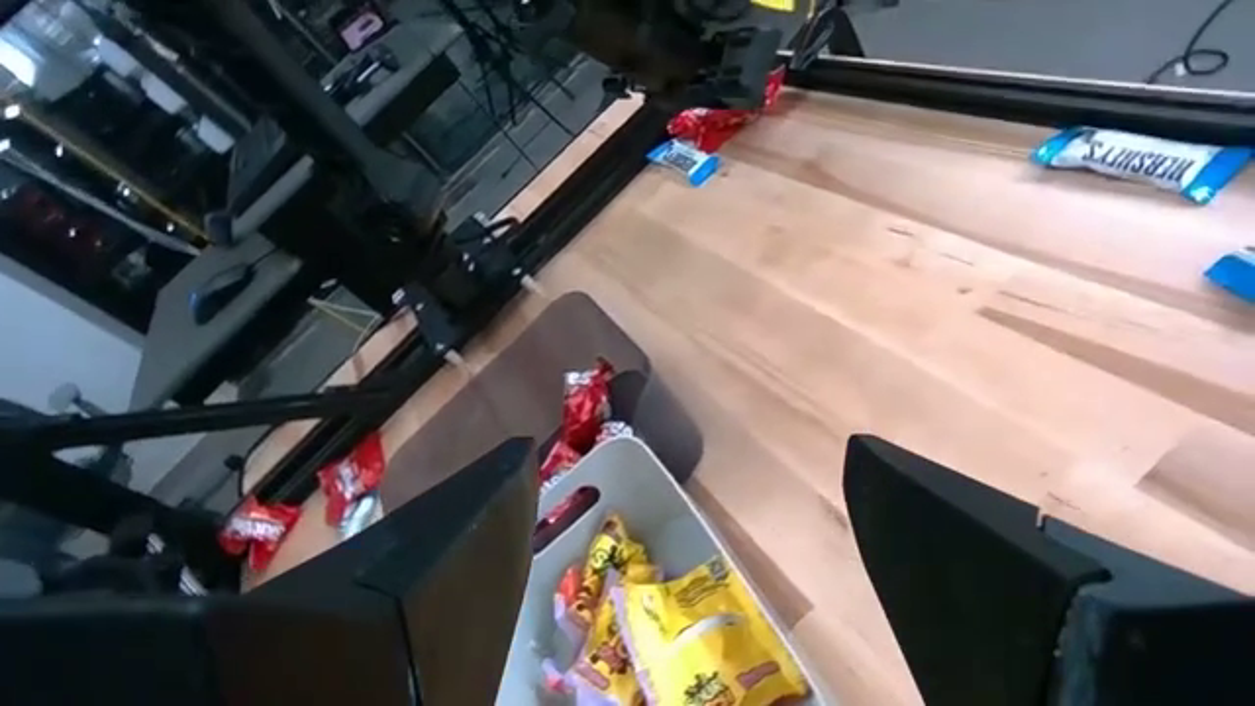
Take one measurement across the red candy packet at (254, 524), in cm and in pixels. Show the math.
True span ≈ 5.4 cm
Edges: (235, 512), (281, 542)
Span in the image = √((281 - 235)² + (542 - 512)²) = 55 px
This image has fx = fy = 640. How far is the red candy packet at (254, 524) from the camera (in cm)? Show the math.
Distance from the camera = focal length × true span / span in the image = 640 × 5.4 / 55 = 62.8 cm
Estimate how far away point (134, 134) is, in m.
2.80
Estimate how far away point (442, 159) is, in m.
3.45
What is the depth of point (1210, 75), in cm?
136.3
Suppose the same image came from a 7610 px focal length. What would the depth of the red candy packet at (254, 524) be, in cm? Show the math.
Distance from the camera = focal length × true span / span in the image = 7610 × 5.4 / 55 = 747.2 cm
